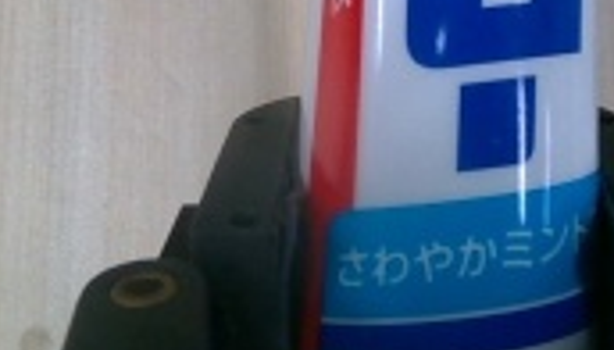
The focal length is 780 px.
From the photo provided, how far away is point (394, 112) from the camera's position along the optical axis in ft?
0.215

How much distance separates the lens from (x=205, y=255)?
0.067 metres

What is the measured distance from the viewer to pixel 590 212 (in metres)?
0.069

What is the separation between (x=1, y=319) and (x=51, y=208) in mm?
23

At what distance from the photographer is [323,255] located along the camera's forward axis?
0.228ft

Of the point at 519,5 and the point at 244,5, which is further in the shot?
the point at 244,5

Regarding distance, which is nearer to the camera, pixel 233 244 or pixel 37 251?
pixel 233 244

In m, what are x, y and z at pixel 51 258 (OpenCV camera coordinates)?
(-0.050, 0.016, 0.157)

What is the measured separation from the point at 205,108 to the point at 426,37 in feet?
0.334

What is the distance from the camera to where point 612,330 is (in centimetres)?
7.0

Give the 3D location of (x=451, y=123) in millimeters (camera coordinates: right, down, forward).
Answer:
(12, -4, 64)

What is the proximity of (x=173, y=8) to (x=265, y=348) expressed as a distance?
0.109 metres

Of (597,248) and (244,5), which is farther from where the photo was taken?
(244,5)

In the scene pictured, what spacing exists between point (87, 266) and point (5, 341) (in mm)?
20

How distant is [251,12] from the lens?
0.163 metres

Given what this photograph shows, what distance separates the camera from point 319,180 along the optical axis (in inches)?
2.79

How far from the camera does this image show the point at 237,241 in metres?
0.066

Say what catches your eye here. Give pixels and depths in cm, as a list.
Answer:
- tube (487, 1): 6.3 cm
